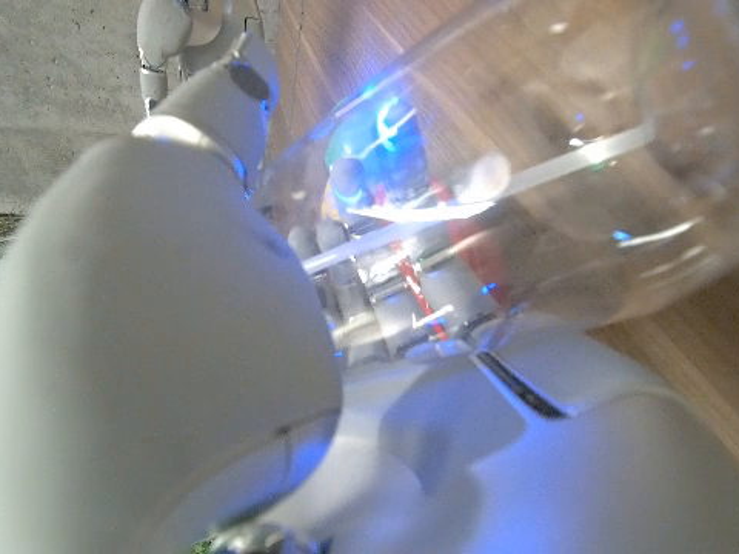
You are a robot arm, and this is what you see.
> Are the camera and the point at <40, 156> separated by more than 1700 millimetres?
no
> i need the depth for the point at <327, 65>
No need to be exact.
527 millimetres
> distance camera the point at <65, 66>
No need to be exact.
740 millimetres
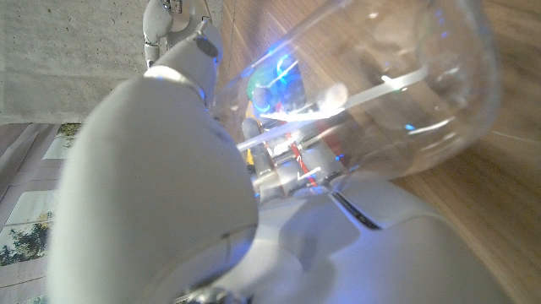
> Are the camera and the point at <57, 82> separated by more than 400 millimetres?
yes
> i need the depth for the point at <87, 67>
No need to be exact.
805 millimetres
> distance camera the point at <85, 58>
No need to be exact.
781 millimetres
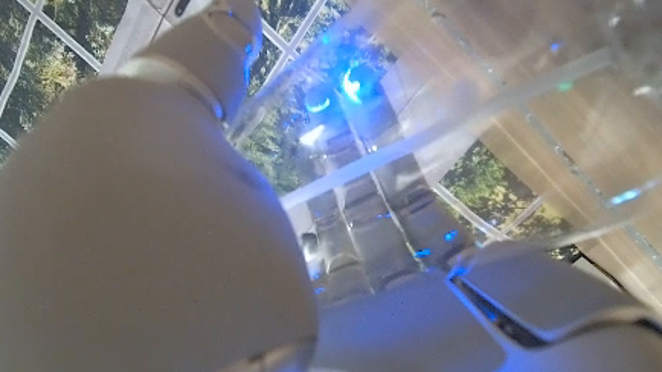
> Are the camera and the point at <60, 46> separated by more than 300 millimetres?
yes
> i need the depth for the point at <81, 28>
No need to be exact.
529 millimetres
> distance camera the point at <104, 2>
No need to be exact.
515 millimetres
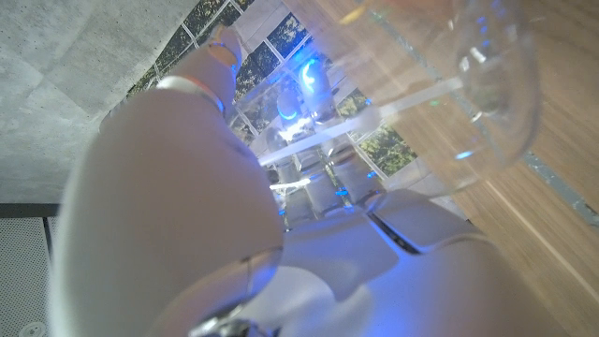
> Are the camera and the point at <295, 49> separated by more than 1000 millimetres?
no
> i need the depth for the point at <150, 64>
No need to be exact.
915 millimetres
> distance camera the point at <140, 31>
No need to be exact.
817 millimetres
